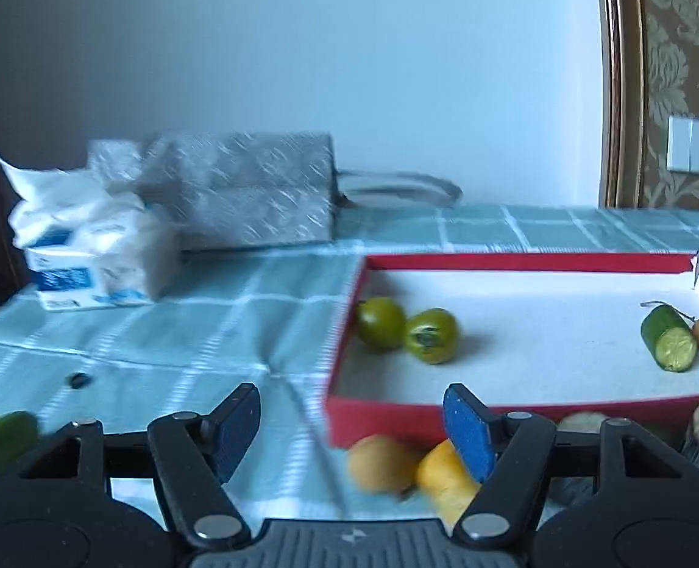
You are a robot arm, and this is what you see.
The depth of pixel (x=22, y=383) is 27.1cm.
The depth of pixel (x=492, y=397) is 24.8cm.
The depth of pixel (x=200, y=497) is 6.5cm.
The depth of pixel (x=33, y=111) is 74.8cm.
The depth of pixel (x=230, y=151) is 46.1cm.
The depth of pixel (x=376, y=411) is 20.1cm.
